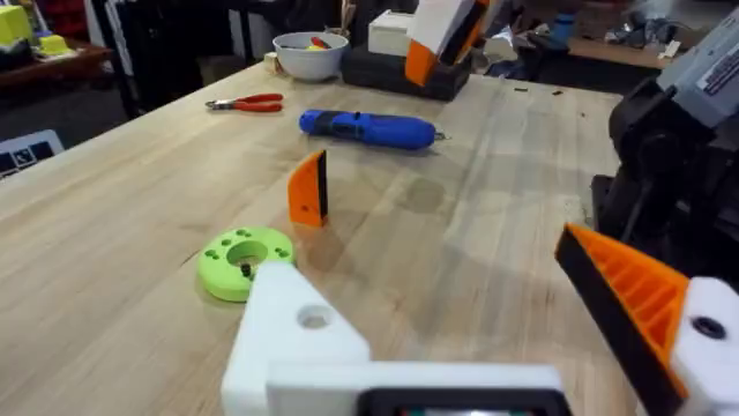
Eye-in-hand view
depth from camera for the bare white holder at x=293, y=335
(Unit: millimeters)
118 mm.
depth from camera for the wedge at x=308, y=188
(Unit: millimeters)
445 mm.
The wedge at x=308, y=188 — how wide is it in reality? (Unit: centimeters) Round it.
4 cm.
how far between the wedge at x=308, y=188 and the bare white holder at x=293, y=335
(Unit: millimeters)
335 mm.
